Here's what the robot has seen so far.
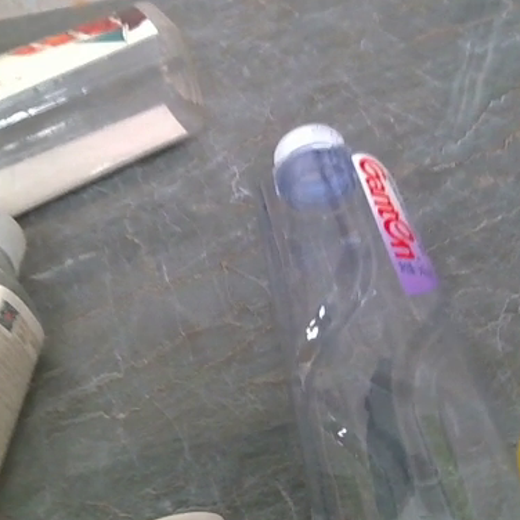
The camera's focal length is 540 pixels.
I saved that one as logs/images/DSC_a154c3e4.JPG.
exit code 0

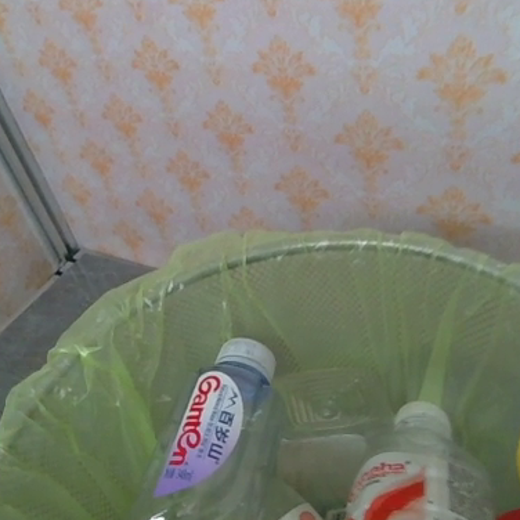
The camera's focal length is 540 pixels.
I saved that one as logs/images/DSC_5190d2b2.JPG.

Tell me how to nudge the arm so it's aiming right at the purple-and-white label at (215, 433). Left by 1.6 cm and down by 11.4 cm
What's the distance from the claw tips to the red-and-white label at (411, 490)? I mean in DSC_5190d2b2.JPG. 16.5 cm
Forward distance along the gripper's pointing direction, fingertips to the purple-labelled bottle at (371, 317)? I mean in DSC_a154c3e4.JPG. 10.5 cm
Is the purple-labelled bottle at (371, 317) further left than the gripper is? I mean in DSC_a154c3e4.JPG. No
